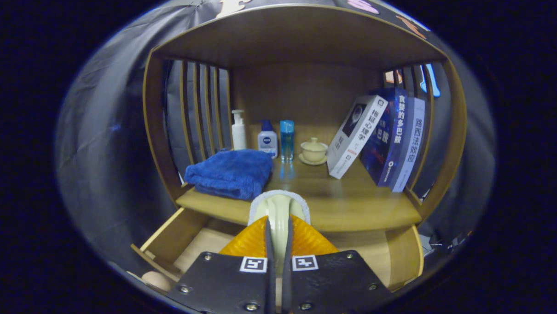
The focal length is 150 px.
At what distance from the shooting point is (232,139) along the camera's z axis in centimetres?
50.4

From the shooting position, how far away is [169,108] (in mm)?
546

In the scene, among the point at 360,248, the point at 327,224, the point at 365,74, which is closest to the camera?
the point at 327,224

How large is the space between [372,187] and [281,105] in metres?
0.397

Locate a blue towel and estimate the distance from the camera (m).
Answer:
(232, 172), 0.288 m

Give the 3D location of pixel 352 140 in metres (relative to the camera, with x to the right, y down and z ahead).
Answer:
(0.169, -0.044, 0.313)

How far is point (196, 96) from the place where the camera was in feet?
1.034

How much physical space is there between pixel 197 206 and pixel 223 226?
0.135 meters

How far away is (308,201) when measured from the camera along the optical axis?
0.943ft

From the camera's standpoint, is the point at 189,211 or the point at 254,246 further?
the point at 189,211

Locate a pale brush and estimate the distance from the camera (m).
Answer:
(279, 208), 0.138 m

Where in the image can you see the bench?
(349, 204)

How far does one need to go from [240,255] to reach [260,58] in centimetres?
50.4

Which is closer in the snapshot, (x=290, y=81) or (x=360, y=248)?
(x=360, y=248)

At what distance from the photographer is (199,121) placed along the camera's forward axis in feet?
1.132

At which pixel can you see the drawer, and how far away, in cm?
(174, 239), 23.2 cm

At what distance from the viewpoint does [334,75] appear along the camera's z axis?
393 millimetres

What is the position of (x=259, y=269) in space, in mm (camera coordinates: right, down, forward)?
(-10, 64, 54)

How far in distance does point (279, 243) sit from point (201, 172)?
0.257 metres

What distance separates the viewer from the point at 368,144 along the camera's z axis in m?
0.390

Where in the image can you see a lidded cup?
(313, 151)

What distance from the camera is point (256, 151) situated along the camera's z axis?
1.293ft
